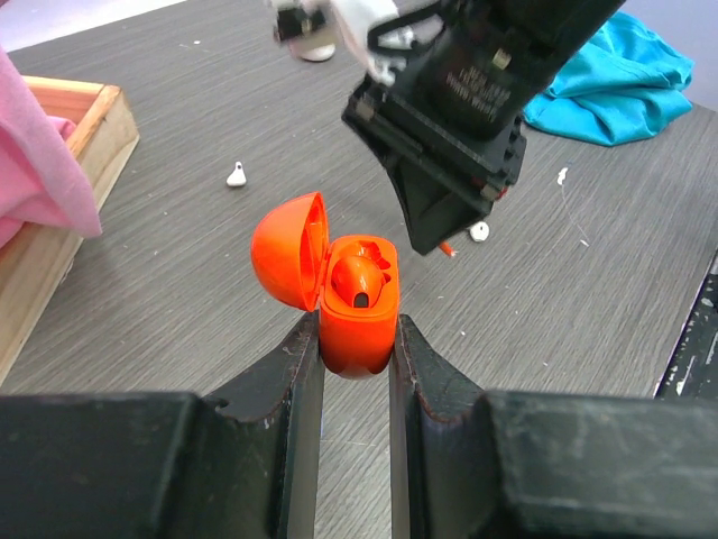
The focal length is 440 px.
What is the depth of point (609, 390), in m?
0.302
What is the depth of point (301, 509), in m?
0.093
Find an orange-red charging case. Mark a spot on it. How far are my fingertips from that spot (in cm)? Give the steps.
Where the fingertips would meet: at (352, 321), depth ≈ 14.9 cm
Orange-red charging case: at (348, 275), depth ≈ 10.9 cm
Forward = object depth - fingertip depth = 10.9 - 14.9 = -4.0 cm
Right of the fingertips ≈ 0.0 cm
Down from the fingertips ≈ -1.6 cm
Total distance = √(forward² + right² + down²) = √((-4.0)² + 0.0² + (-1.6)²) = 4.3 cm
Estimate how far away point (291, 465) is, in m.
0.078
